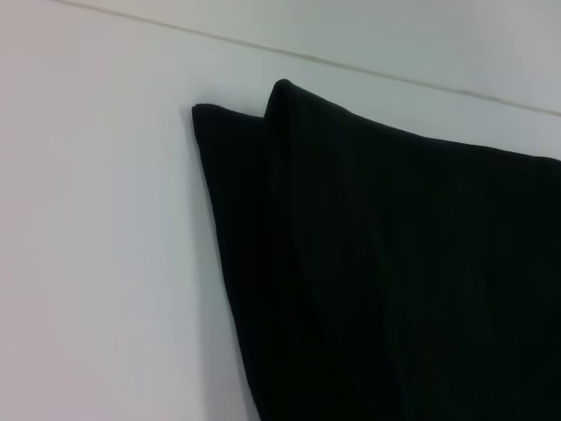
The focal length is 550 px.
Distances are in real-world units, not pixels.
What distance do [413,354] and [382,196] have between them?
9.4cm

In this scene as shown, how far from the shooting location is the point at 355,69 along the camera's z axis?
379 mm

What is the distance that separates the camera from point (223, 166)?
10.51 inches

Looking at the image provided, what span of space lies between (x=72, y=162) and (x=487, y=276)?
230 mm

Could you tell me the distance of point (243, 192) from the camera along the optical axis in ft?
0.858

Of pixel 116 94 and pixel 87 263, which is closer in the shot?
pixel 87 263

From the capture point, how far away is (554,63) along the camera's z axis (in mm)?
558

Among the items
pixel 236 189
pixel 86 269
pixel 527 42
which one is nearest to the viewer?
pixel 86 269

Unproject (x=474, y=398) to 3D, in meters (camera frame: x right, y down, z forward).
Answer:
(0.091, 0.088, 0.262)

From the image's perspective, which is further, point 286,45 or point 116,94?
point 286,45

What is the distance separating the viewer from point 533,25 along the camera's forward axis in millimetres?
589

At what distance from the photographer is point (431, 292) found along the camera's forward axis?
0.940 feet

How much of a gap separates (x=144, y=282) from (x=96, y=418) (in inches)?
2.12

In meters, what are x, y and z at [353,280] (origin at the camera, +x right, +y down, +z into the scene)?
(0.034, 0.032, 0.254)

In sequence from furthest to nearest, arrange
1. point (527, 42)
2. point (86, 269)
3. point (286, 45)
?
point (527, 42), point (286, 45), point (86, 269)

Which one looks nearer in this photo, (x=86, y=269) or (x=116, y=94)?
(x=86, y=269)

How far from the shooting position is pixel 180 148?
0.265 meters

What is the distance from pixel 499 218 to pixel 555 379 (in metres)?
0.105

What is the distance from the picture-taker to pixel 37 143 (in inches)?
9.09

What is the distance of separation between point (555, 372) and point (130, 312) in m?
0.229

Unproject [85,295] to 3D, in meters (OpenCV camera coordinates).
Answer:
(-0.072, 0.031, 0.205)

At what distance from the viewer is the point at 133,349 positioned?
202 millimetres

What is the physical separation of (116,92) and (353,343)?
160 mm
